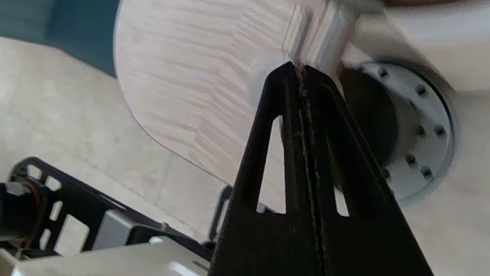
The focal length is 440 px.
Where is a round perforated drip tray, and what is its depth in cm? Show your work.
Pixel: (397, 103)
Edge pixels: (376, 62), (438, 182)
Size in pixels = √((438 − 376)² + (182 − 62)²) = 135 px
True size ≈ 10.6 cm
Depth = focal length × true size / size in pixels = 440 × 10.6 / 135 = 34.5 cm
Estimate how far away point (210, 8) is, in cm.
52.3
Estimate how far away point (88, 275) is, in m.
0.423
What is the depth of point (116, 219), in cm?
63.3
